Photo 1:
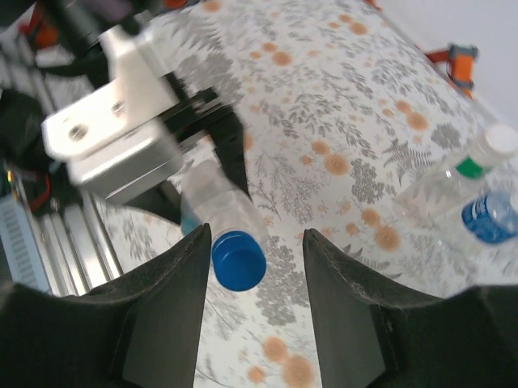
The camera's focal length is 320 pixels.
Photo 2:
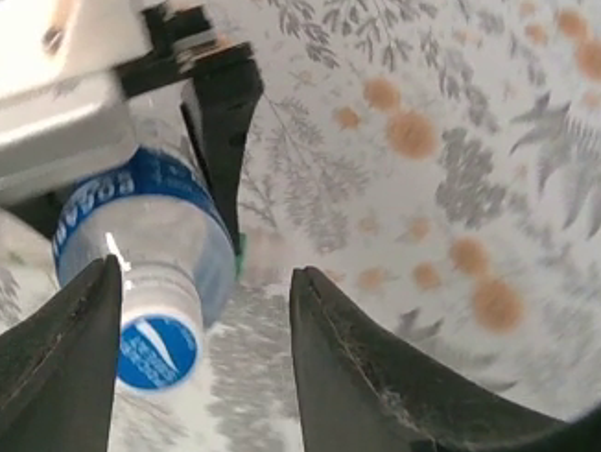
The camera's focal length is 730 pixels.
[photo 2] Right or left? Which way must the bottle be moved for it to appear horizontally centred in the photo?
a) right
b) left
a)
